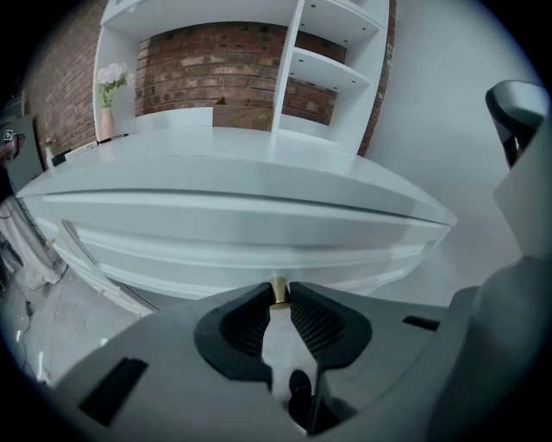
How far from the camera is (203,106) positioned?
0.461m

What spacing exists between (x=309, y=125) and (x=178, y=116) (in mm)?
597

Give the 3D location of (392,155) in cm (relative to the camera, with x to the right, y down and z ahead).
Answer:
(59.6, -33.1, 50.6)

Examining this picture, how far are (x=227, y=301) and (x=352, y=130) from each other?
0.562m

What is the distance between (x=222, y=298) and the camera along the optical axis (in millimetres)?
78

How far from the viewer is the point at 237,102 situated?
1.270ft

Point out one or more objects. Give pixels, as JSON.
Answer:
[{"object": "small brass knob", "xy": [278, 293]}]

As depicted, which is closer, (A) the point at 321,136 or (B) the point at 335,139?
(B) the point at 335,139

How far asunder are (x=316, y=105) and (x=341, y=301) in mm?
780

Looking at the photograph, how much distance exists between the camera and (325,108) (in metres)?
0.522

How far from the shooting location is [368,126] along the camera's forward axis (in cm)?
57.8

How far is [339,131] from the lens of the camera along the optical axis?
0.442 metres

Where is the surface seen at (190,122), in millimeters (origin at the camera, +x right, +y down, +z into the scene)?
(-387, -436, 438)

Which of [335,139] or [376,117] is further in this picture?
[376,117]

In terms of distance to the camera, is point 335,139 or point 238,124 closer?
point 238,124

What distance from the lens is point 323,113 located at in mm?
539

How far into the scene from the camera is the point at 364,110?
30.5 centimetres

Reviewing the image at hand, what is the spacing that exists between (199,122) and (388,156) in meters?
0.941
